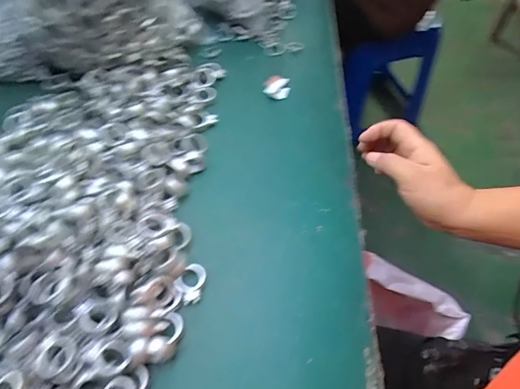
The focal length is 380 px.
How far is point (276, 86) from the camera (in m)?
0.485
